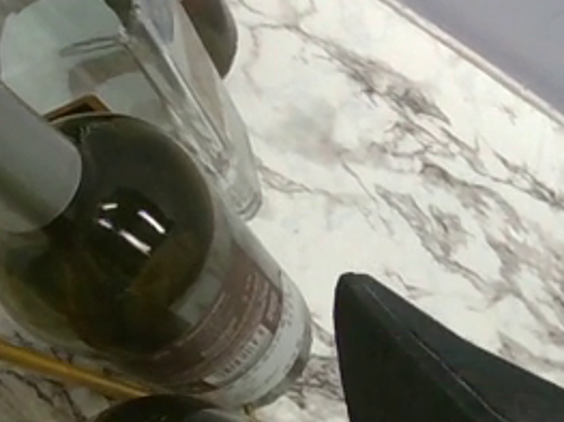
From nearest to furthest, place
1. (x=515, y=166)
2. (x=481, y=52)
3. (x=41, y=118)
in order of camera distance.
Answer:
(x=41, y=118), (x=515, y=166), (x=481, y=52)

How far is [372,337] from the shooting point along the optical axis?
0.418ft

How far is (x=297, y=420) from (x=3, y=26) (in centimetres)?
26.0

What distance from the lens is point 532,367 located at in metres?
0.544

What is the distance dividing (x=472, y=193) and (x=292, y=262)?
6.53 inches

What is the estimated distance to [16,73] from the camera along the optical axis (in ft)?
0.897

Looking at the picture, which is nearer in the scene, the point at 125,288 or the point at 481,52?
the point at 125,288

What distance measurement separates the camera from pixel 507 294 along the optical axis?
0.561 meters

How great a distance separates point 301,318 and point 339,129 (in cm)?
20.5

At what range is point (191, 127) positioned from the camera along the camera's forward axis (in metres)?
0.340

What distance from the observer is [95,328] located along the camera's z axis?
23.9 cm

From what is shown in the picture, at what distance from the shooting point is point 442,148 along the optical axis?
1.952 feet

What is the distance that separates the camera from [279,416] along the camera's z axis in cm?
43.4

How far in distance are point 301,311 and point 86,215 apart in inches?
6.94

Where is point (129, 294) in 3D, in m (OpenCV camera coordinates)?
(-0.043, 0.024, 0.237)

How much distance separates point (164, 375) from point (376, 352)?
163mm

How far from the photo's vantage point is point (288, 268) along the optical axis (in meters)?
0.481

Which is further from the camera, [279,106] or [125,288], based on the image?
[279,106]

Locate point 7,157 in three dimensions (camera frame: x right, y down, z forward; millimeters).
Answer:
(-61, -12, 181)

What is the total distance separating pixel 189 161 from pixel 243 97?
272 mm

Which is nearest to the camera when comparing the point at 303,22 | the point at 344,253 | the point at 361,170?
the point at 344,253

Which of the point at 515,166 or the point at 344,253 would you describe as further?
the point at 515,166

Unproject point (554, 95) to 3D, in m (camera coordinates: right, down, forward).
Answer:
(0.209, -0.091, 0.685)
